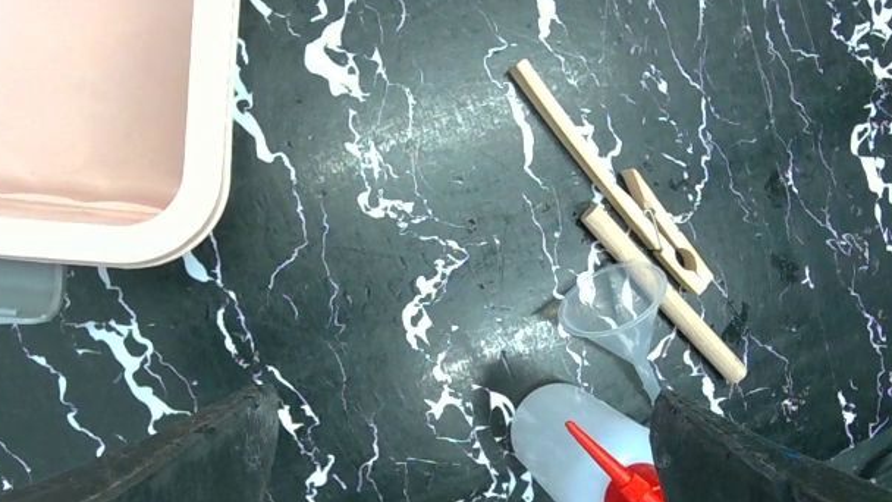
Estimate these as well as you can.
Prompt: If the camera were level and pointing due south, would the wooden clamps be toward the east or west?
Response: west

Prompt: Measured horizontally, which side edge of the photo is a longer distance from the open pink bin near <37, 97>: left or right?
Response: right

